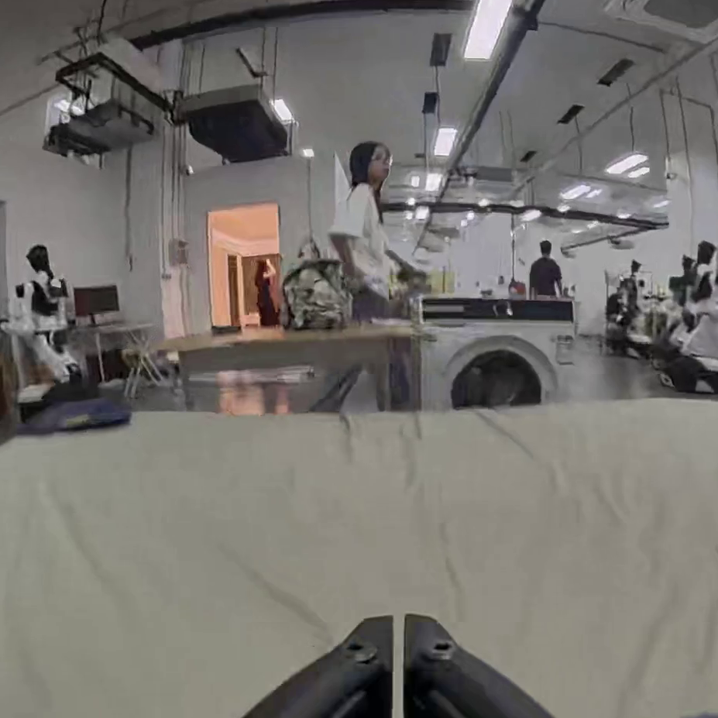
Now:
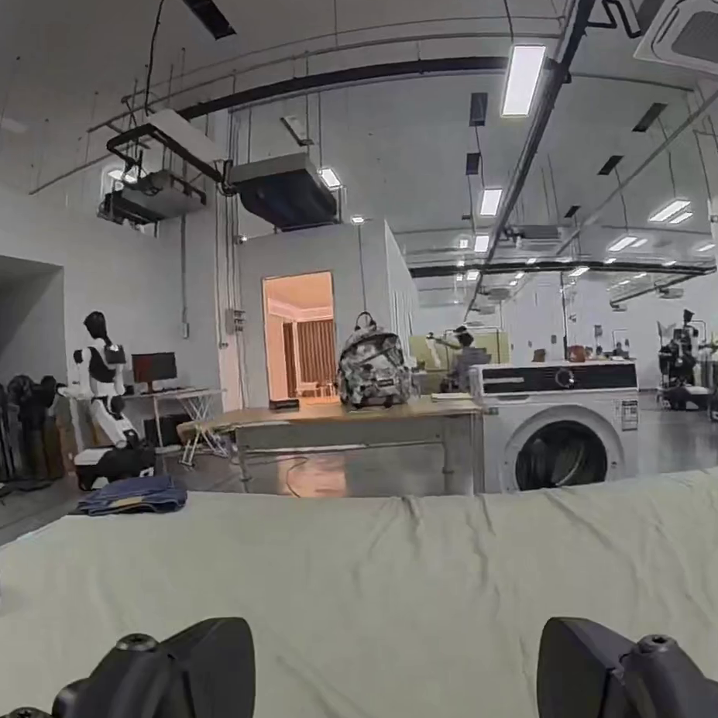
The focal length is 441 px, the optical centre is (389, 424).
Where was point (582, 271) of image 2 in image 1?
[534, 216]
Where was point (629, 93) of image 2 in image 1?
[596, 46]
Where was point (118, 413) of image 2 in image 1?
[60, 347]
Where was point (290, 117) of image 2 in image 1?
[246, 48]
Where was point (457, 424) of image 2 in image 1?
[395, 348]
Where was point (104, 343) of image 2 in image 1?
[46, 277]
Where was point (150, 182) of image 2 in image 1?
[98, 113]
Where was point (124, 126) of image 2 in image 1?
[74, 56]
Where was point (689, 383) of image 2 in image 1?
[632, 331]
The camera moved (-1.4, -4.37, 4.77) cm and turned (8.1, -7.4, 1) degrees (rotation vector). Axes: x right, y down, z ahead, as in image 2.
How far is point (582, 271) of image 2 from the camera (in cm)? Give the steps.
Same point in image 1: (534, 216)
Lens distortion: too large to triangulate
Estimated depth: about 697.3 cm
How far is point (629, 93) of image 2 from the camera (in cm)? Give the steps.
Same point in image 1: (596, 46)
Lens distortion: too large to triangulate
Estimated depth: about 509.0 cm
